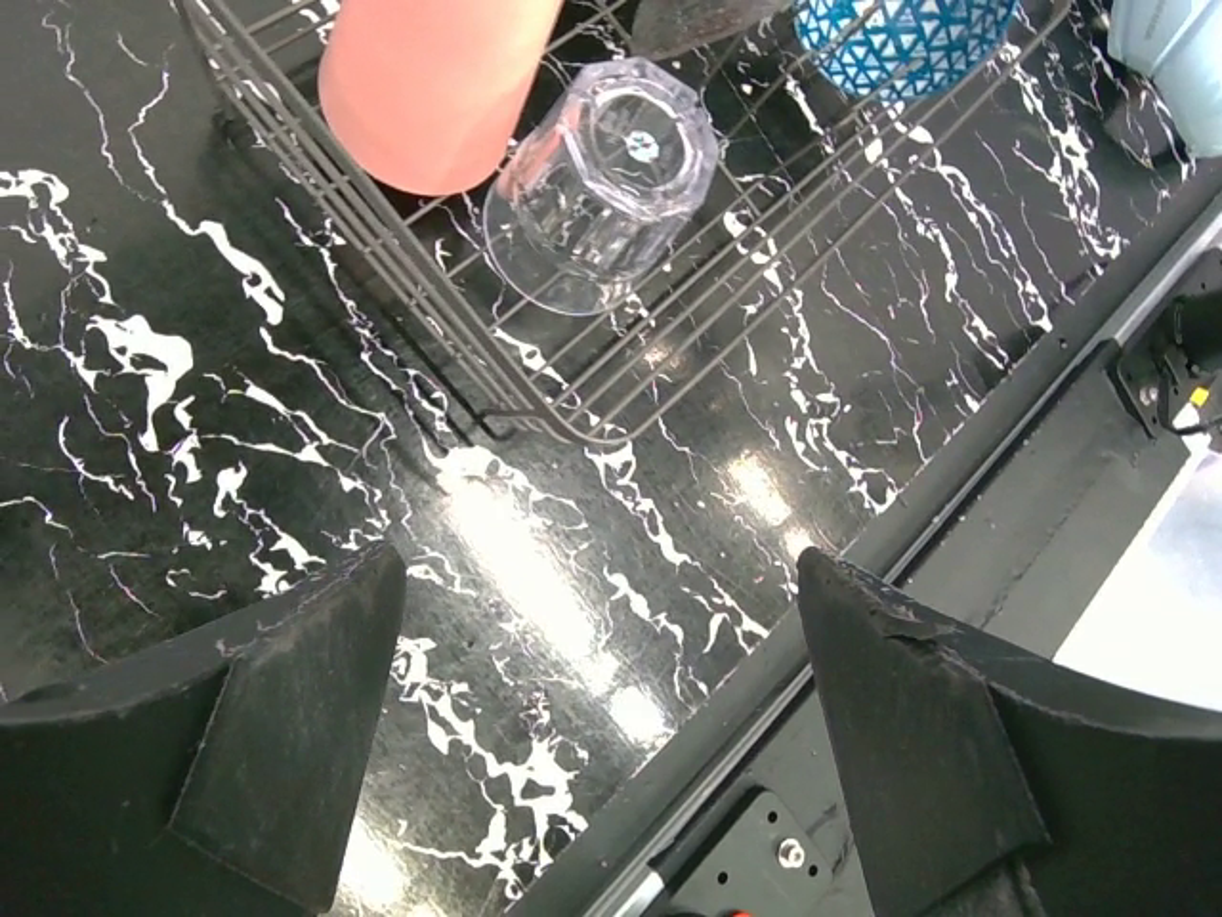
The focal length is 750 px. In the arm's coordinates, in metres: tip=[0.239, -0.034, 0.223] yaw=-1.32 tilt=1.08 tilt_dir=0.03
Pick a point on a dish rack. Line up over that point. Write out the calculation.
Dish rack: pixel (596, 381)
Going straight down, the gripper lands at: (429, 577)
Error right in the picture ≈ 0.080 m
Error up in the picture ≈ 0.103 m
Picture right, in the arm's axes = (cos(yaw), sin(yaw)) = (cos(-1.32), sin(-1.32)) = (0.248, -0.969)
Picture up, in the arm's axes = (-sin(yaw), cos(yaw)) = (0.969, 0.248)
Move = error right · picture right + error up · picture up = 0.080 · (0.248, -0.969) + 0.103 · (0.969, 0.248) = (0.120, -0.052) m
New position = tip + move = (0.239, -0.034) + (0.120, -0.052) = (0.359, -0.086) m
Length of the move = √(0.120² + (-0.052)²) = 0.131 m
Lined up already (within 0.02 m)? 0.131 ≥ 0.02, so no
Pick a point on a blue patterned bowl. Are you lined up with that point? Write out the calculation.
Blue patterned bowl: pixel (940, 37)
Going straight down, the gripper lands at: (429, 577)
Error right in the picture ≈ 0.250 m
Error up in the picture ≈ 0.301 m
Picture right, in the arm's axes = (cos(yaw), sin(yaw)) = (cos(-1.32), sin(-1.32)) = (0.248, -0.969)
Picture up, in the arm's axes = (-sin(yaw), cos(yaw)) = (0.969, 0.248)
Move = error right · picture right + error up · picture up = 0.250 · (0.248, -0.969) + 0.301 · (0.969, 0.248) = (0.354, -0.168) m
New position = tip + move = (0.239, -0.034) + (0.354, -0.168) = (0.593, -0.202) m
Length of the move = √(0.354² + (-0.168)²) = 0.392 m
Lined up (within 0.02 m)? 0.392 ≥ 0.02, so no
